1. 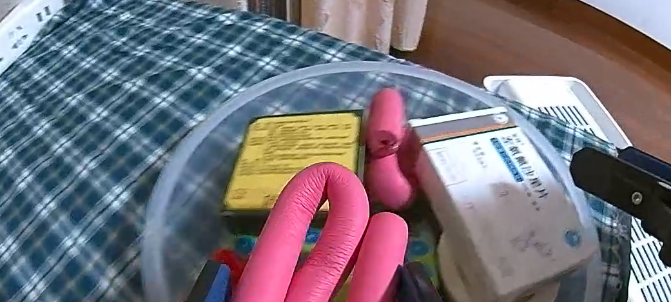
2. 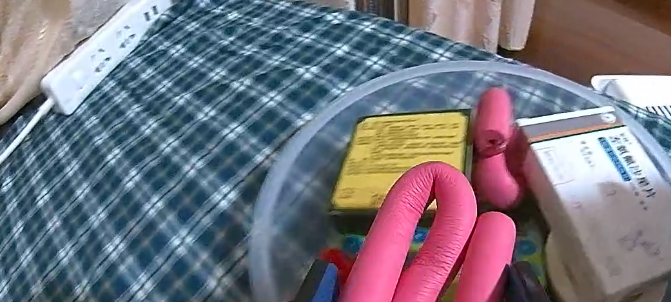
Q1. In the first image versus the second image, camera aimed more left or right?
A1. right

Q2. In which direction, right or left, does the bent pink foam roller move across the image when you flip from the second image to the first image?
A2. left

